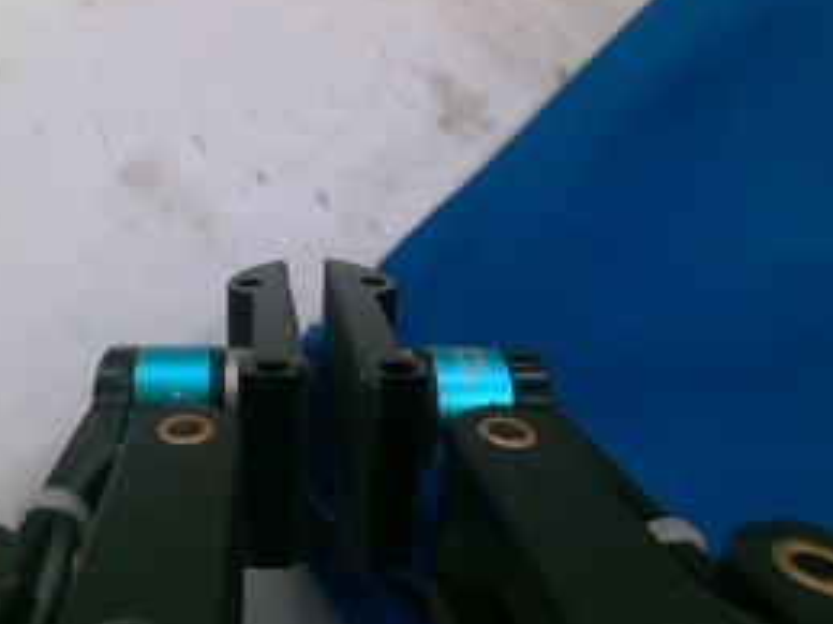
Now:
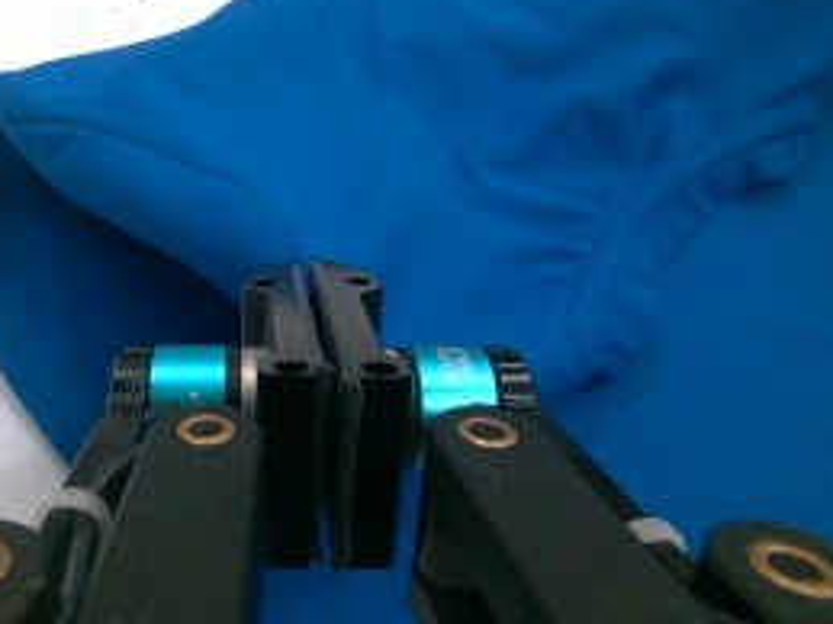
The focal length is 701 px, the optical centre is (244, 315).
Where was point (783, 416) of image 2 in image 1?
out of view
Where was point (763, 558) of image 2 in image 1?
on the gripper
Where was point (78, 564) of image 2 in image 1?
on the gripper
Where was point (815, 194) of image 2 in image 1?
out of view
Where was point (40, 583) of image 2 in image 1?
on the gripper
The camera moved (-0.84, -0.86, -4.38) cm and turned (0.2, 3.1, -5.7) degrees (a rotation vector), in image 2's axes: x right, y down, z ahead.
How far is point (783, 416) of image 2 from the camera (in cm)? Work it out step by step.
In image 1: out of view, so can't triangulate
Estimated depth ≈ 19.1 cm
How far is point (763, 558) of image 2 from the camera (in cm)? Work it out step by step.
In image 1: it moves with the camera, so can't triangulate
Estimated depth ≈ 5.9 cm
